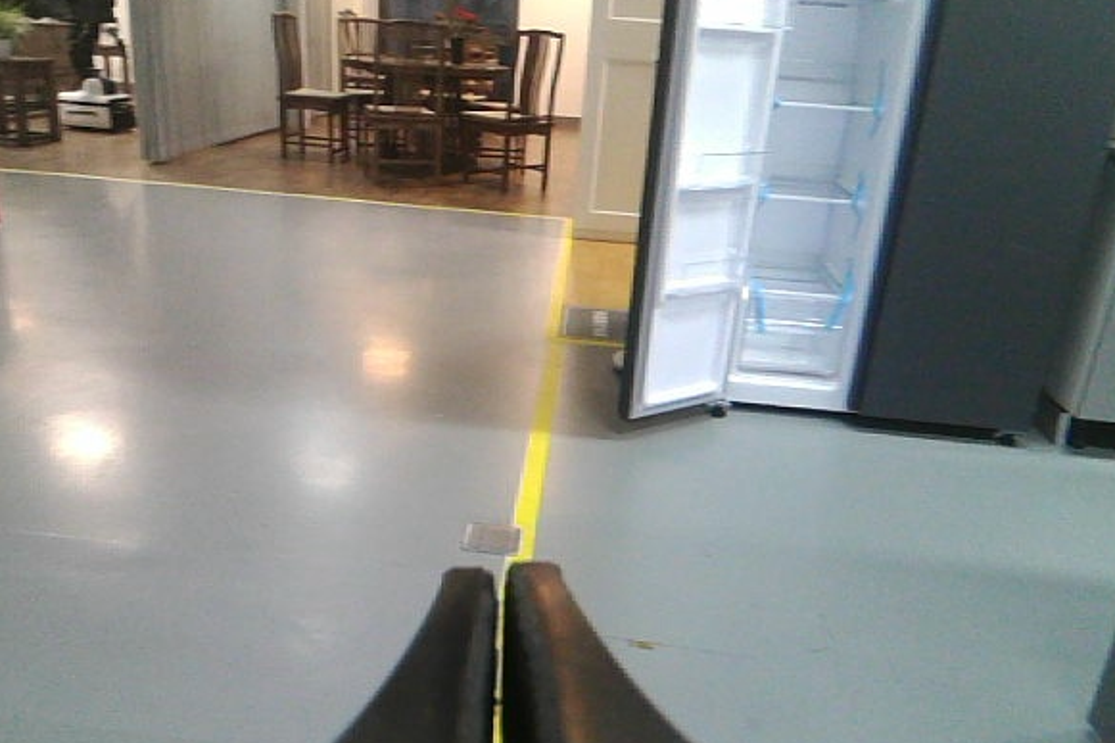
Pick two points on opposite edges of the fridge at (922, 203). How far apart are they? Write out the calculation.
Actual span ≈ 114.9 cm
Endpoints: (646, 195), (1087, 209)
Span in pixels = √((1087 − 646)² + (209 − 195)²) = 441 px
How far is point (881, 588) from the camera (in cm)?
190.9
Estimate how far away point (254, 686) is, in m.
1.513
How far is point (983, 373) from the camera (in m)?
2.614
